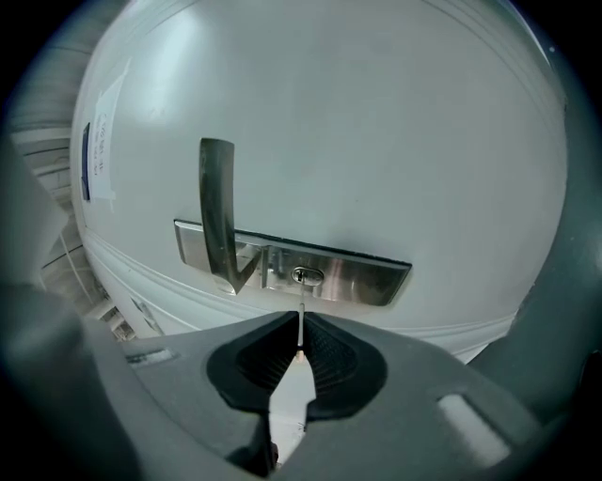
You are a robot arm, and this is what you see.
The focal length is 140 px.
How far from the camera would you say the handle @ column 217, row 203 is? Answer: about 0.087 meters
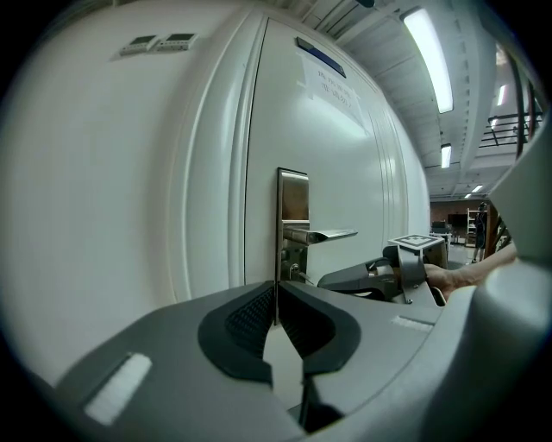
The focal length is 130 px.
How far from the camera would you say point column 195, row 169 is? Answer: about 0.159 meters
